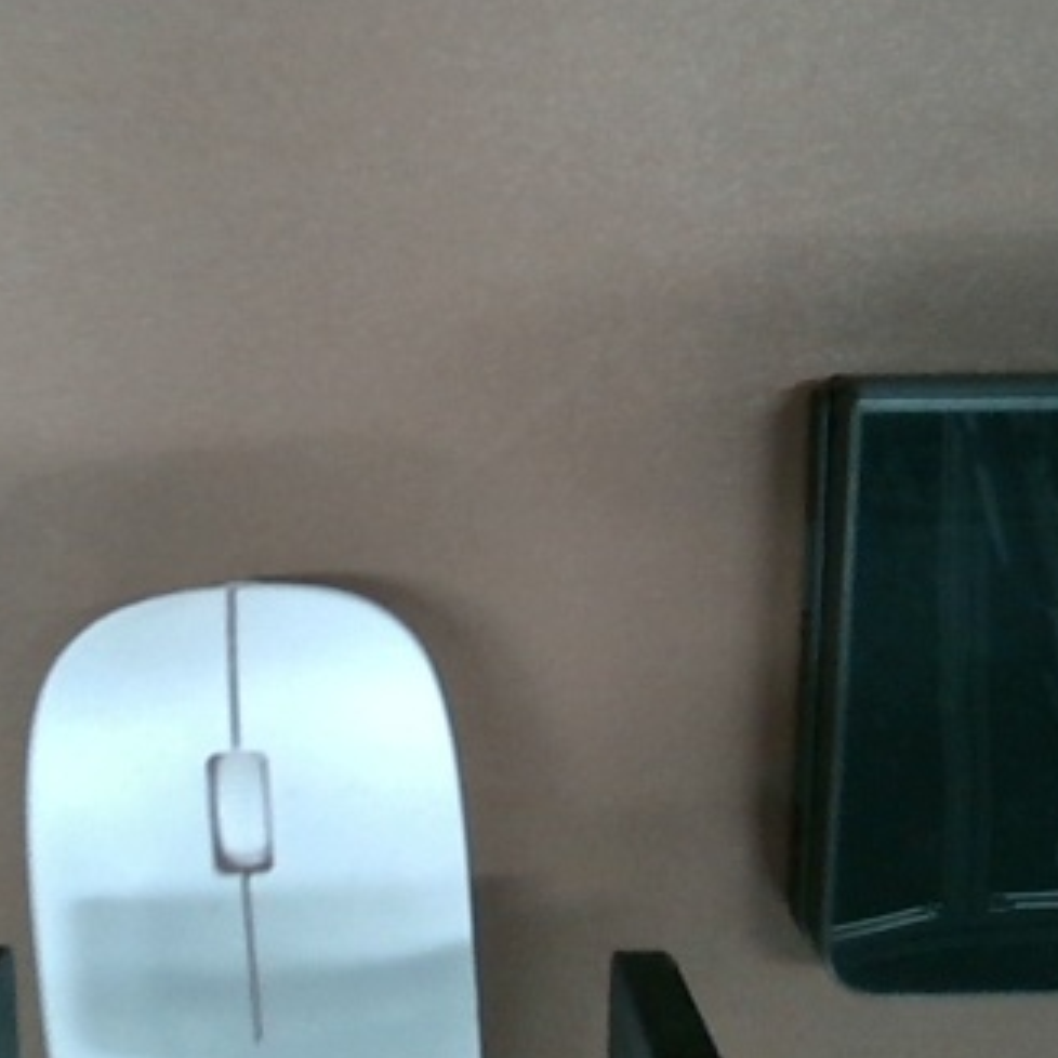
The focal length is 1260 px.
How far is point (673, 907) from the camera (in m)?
0.182
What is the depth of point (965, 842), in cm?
16.6
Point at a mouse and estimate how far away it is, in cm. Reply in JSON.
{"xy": [245, 799], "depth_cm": 15.6}
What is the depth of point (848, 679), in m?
0.161
